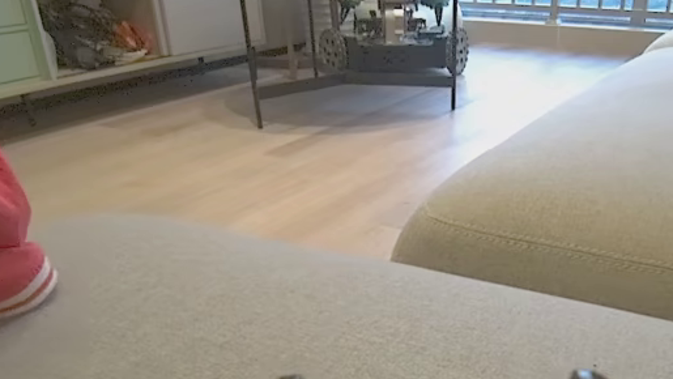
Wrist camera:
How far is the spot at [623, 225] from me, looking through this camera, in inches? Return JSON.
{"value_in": 20.5}
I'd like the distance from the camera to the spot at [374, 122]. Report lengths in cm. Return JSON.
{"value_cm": 232.8}
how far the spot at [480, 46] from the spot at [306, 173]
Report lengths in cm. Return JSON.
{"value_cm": 232.1}
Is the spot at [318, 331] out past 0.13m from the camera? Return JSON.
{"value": true}
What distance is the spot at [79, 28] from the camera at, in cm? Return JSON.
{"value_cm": 262.1}
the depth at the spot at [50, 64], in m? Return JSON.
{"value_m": 2.330}
